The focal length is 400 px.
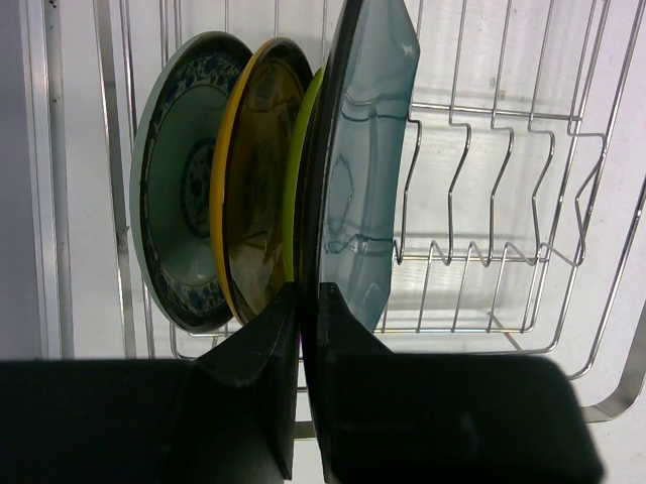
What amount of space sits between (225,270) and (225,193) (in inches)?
1.24

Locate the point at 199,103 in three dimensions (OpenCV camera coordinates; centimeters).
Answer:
(-6.1, -7.0, 19.0)

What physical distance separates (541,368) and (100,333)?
0.338m

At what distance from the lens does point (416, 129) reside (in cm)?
29.1

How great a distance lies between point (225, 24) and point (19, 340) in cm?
27.2

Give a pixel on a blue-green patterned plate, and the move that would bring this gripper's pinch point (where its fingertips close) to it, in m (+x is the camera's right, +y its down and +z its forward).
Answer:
[177,193], offset (-0.064, -0.042, 0.036)

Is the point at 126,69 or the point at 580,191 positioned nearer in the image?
the point at 126,69

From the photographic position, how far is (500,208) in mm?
319

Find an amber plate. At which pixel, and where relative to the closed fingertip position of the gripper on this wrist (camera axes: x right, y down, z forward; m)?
(256, 193), offset (-0.026, -0.041, 0.033)

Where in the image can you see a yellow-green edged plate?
(292, 184)

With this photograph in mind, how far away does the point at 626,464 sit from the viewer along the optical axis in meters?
0.423

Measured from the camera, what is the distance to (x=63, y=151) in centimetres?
26.9

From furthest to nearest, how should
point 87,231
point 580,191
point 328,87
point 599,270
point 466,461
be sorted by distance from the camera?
point 599,270
point 580,191
point 87,231
point 328,87
point 466,461

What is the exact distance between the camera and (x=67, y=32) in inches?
9.72

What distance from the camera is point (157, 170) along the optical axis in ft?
0.560

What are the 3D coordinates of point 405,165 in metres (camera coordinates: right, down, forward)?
(0.060, -0.061, 0.297)

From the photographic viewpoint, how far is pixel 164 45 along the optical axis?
0.835 feet

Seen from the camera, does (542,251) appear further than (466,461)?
Yes

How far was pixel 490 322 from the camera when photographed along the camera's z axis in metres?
0.346

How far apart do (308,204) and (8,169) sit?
0.822 feet
